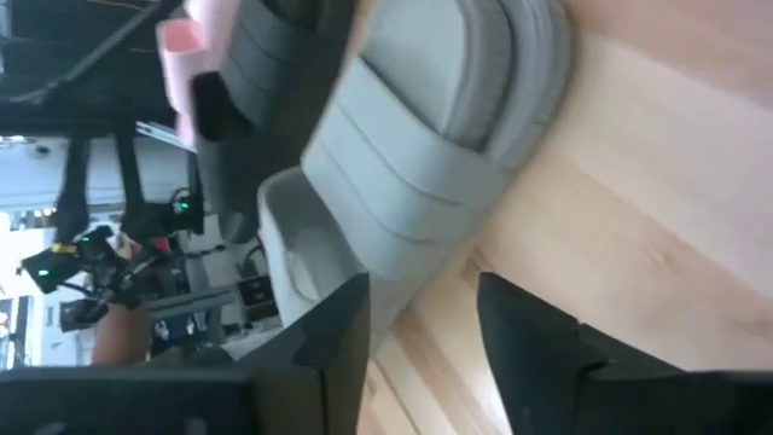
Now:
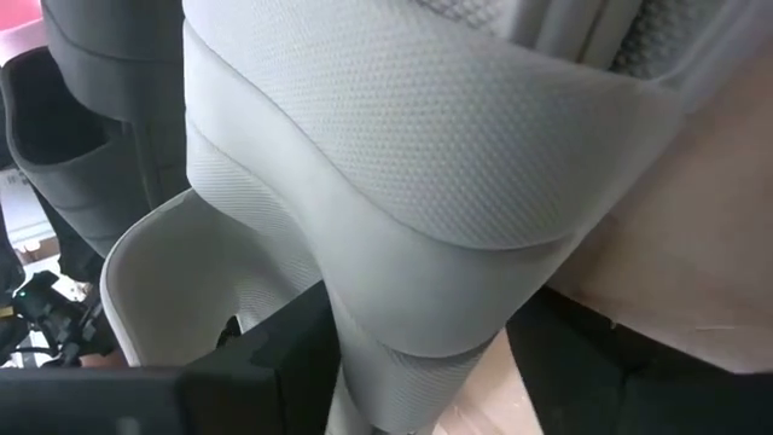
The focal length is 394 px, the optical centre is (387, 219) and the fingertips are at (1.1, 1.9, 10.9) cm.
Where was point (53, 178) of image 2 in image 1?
[211, 148]
